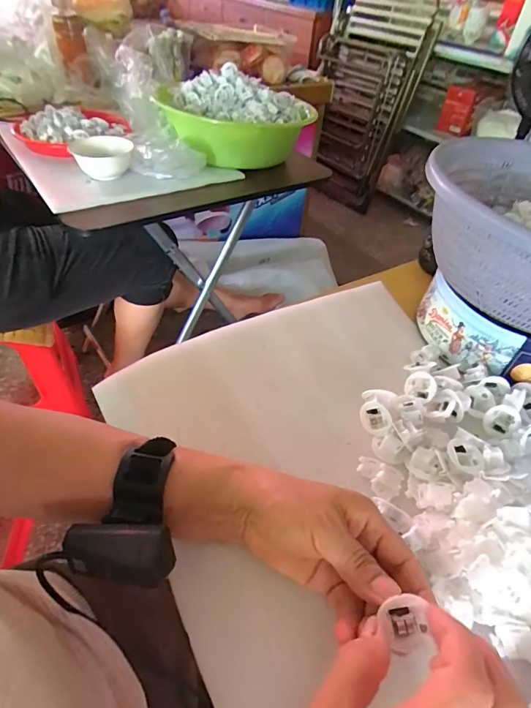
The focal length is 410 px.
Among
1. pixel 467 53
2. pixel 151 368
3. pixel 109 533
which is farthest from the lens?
pixel 467 53

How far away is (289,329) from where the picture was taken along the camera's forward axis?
45.1 cm

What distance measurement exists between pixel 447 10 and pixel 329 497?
2.705 meters

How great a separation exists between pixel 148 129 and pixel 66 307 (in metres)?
0.395

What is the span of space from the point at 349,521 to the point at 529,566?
0.132 m

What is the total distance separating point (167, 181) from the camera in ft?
2.636

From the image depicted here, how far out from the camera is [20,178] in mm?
1068

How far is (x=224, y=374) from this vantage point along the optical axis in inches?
16.32

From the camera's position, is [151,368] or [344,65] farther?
[344,65]

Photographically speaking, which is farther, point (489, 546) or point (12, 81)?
point (12, 81)

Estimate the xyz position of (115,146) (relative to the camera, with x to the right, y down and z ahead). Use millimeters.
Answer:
(-281, -390, 778)

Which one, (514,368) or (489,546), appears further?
(514,368)

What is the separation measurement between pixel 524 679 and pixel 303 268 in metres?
1.454

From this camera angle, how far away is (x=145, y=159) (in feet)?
2.504

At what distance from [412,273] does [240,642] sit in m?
0.527

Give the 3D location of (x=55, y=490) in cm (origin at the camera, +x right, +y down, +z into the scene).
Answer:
(-14.8, 9.6, 29.2)

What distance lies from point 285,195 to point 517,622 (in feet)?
5.118

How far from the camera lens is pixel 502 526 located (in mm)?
305

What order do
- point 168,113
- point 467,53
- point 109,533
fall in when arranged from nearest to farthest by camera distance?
point 109,533 → point 168,113 → point 467,53

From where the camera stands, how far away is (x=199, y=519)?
299 mm

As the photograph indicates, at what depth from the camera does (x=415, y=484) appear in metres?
0.353

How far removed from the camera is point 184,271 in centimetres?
99.6

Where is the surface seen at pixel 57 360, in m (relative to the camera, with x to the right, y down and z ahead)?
(-0.655, 0.020, 1.301)
